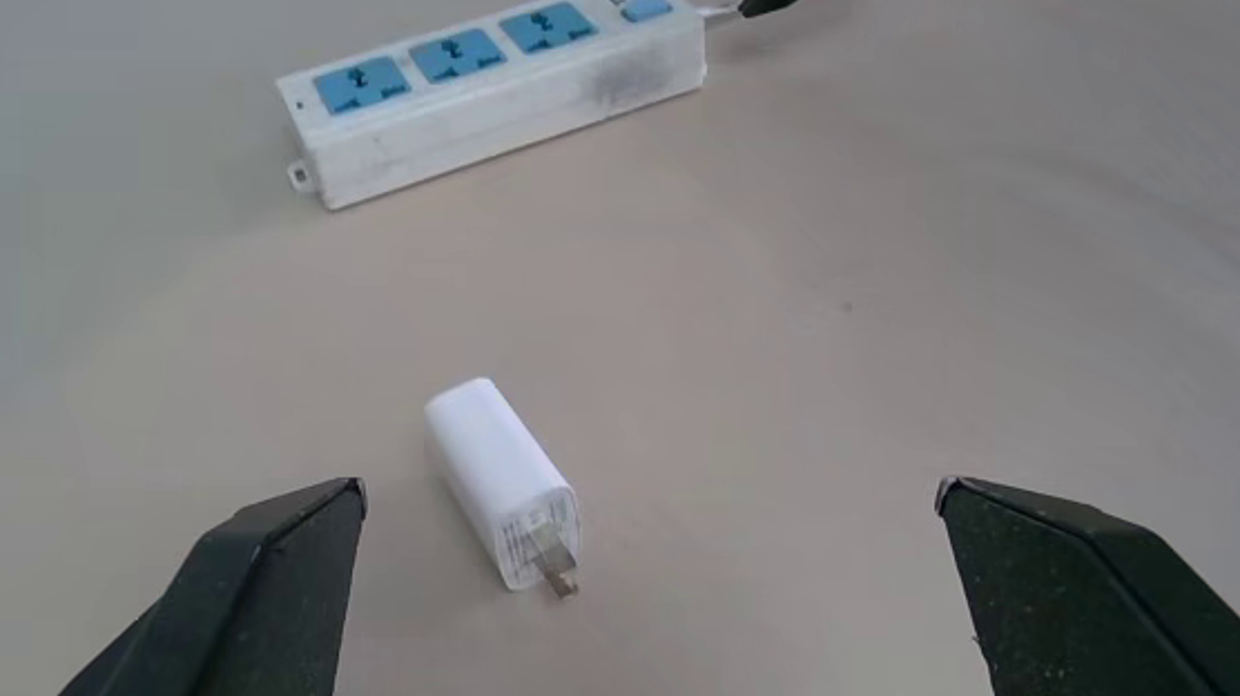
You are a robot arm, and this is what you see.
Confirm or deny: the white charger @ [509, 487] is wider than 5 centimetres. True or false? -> False
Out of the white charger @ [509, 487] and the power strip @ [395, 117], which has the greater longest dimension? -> The power strip
